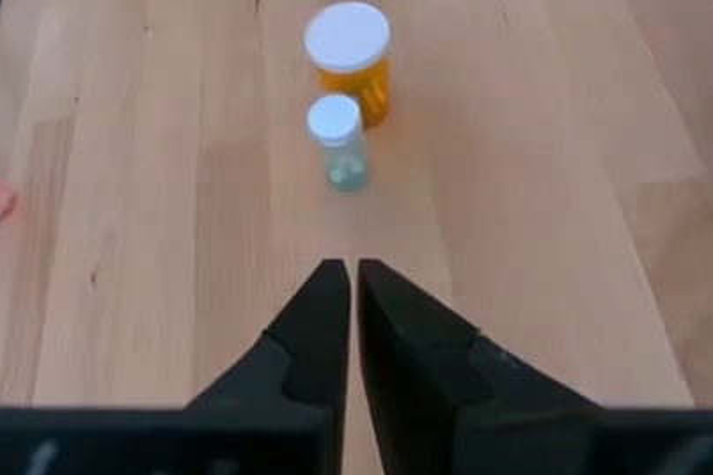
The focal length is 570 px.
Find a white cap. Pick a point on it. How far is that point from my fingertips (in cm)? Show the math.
Where the fingertips would meet: at (352, 284), depth ~ 10.9 cm
White cap: at (350, 27), depth ~ 30.9 cm
Ahead = object depth - fingertip depth = 30.9 - 10.9 = 20.0 cm
Right of the fingertips ~ 1.9 cm
Down from the fingertips ~ -10.4 cm
Total distance = sqrt(ahead**2 + right**2 + down**2) = sqrt(20.0**2 + 1.9**2 + (-10.4)**2) = 22.6 cm
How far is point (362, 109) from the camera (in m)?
0.337
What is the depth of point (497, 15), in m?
0.374
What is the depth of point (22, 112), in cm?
42.8
